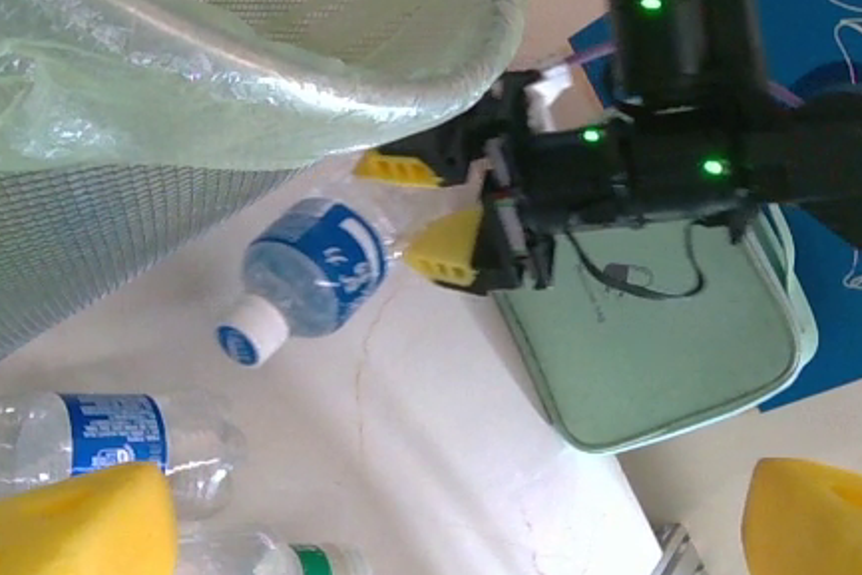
Is the width of the white cap at (x=255, y=331) smaller than 0.02 meters? Write 1 for yes and 0 for no. 0
Moving the white cap at (x=255, y=331) toward the green label at (x=317, y=570): up or down, as seen in the picture? down
With the gripper camera fixed, should the white cap at (x=255, y=331) be shifted right or left to centre it horizontally? right
